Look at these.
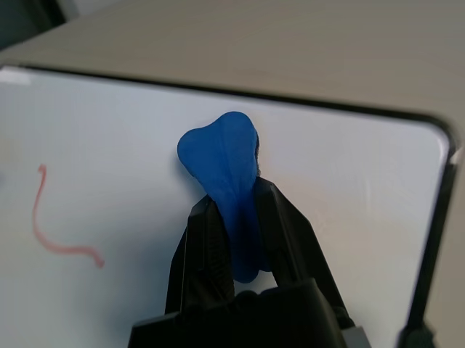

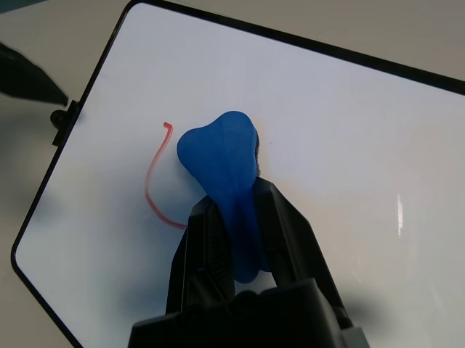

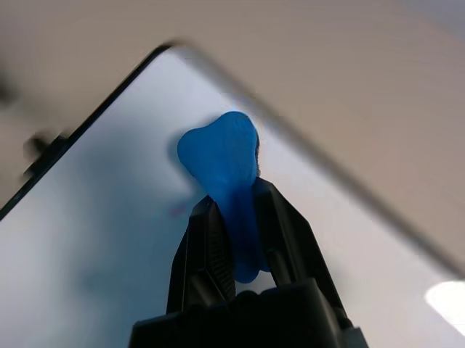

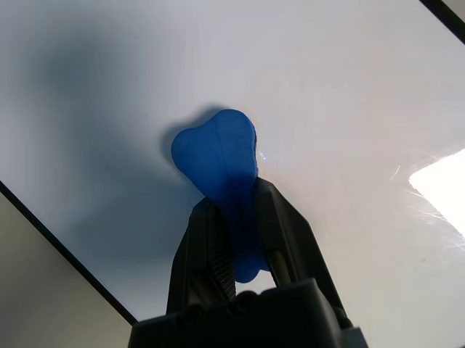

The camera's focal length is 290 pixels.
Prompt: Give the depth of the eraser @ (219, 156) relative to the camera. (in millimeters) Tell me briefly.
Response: 121 millimetres from the camera.

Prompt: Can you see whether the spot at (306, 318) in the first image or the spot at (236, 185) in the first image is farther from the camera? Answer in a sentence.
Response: The spot at (236, 185) in the first image is further away.

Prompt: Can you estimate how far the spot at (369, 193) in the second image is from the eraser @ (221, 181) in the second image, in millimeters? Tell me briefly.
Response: Estimated: 80 millimetres.

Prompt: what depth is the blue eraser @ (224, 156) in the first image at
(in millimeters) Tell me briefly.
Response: Approximately 134 millimetres.

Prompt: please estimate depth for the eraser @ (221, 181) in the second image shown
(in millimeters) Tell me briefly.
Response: Roughly 127 millimetres.

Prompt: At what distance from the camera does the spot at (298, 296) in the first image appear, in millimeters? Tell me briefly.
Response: Estimated at 65 millimetres.

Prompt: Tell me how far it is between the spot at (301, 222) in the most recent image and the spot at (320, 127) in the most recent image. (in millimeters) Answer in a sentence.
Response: That's roughly 53 millimetres.

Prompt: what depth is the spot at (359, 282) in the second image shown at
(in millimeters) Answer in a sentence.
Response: The camera is 143 millimetres from the spot at (359, 282) in the second image shown.

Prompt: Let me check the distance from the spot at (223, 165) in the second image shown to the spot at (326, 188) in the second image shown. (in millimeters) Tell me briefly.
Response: About 62 millimetres.

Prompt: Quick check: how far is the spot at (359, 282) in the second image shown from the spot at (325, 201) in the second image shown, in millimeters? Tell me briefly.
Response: Roughly 43 millimetres in a straight line.

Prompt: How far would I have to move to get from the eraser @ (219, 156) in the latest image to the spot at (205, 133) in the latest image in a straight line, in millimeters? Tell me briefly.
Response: Close to 11 millimetres.

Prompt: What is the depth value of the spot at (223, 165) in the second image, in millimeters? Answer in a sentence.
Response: It's 130 millimetres away.

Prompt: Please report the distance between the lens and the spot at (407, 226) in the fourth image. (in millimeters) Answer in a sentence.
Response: That's 139 millimetres.

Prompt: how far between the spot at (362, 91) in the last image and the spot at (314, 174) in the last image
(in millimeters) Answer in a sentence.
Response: They're about 43 millimetres apart.

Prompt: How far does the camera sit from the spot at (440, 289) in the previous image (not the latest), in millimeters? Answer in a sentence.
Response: I'd estimate 153 millimetres.

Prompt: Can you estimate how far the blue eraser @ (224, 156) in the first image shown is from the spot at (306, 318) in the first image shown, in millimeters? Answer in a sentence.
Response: The distance is about 85 millimetres.

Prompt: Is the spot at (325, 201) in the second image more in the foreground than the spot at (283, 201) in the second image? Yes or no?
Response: no

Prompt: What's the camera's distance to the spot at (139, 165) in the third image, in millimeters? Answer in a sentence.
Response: The spot at (139, 165) in the third image sits about 162 millimetres away.

